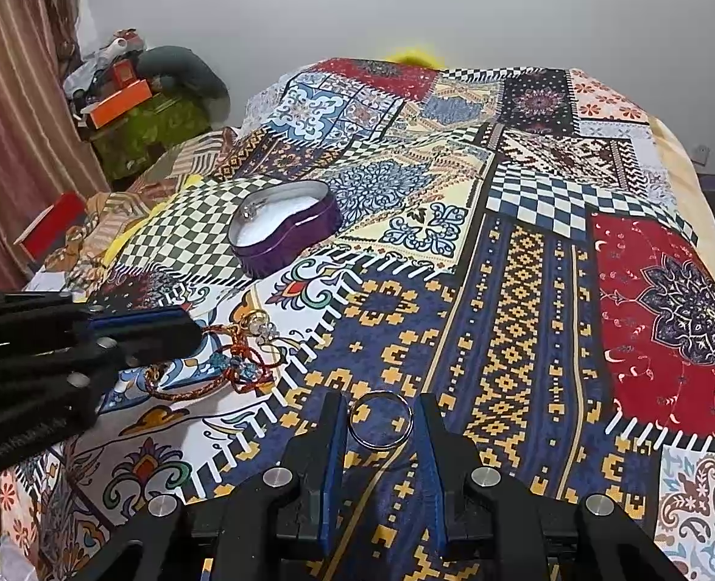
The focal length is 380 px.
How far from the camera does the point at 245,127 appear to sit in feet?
2.176

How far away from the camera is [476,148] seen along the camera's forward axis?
386mm

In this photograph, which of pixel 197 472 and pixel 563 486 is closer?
pixel 563 486

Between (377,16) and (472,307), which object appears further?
(377,16)

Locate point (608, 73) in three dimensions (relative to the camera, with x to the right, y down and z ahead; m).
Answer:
(0.905, -0.821, 0.987)

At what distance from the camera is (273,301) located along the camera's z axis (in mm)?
234

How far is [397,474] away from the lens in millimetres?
126

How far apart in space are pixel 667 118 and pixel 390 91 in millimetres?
1219

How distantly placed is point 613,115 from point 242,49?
5.062 feet

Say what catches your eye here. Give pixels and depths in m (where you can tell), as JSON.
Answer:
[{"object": "cluttered side table", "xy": [142, 105], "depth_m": 1.286}, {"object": "bedspread", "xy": [569, 307], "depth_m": 0.202}, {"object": "silver hoop", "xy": [380, 419]}]

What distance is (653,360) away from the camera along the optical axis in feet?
0.509

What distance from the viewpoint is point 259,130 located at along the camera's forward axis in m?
0.556

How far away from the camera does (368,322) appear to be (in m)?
0.203

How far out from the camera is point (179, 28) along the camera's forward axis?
53.19 inches

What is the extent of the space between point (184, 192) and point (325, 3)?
121.6cm

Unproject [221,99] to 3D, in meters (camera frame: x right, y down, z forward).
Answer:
(-0.678, -0.954, 1.616)

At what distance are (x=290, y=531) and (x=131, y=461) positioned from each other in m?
0.127
